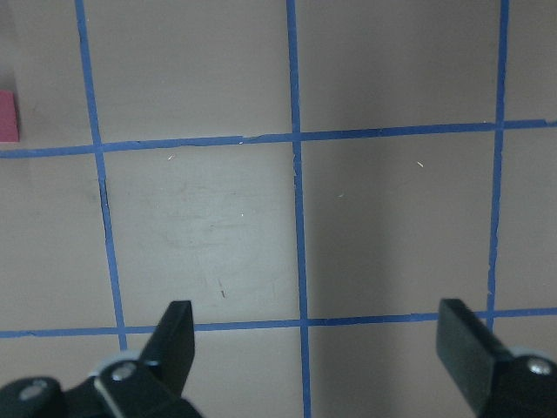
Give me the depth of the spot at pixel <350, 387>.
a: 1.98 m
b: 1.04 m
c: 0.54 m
c
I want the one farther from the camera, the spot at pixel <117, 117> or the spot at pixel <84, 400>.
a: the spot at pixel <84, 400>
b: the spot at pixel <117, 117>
b
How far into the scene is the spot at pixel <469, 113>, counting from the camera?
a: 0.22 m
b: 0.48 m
b
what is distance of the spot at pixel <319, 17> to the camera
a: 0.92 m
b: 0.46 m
b
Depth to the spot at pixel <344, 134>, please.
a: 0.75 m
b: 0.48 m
b
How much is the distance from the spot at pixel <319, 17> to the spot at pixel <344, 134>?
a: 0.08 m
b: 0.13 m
b
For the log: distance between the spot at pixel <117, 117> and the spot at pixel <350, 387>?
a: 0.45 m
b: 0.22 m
a
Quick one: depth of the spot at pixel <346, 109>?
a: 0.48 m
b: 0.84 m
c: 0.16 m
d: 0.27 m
a
